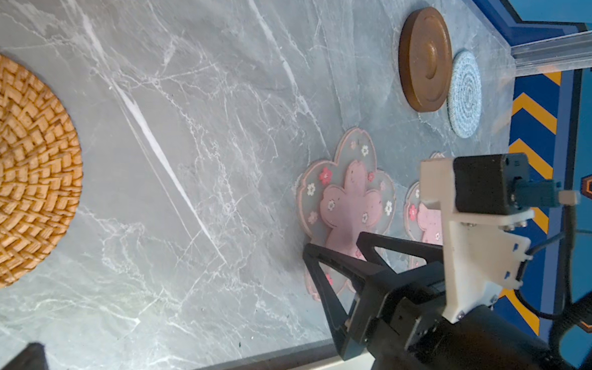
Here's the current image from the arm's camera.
Point (526,101) appears at a camera distance of 29.8 inches.
Between point (510,266) and point (84,203), the nearer to the camera turns out to be point (84,203).
The range from the camera to point (147,185) is 7.4 inches.
Of the two, point (196,295) and point (274,269), the one nearest the camera is point (196,295).
The camera sees point (497,366) at a depth of 8.6 inches.
The estimated distance from point (147,185) to point (274,269) is 5.0 inches.
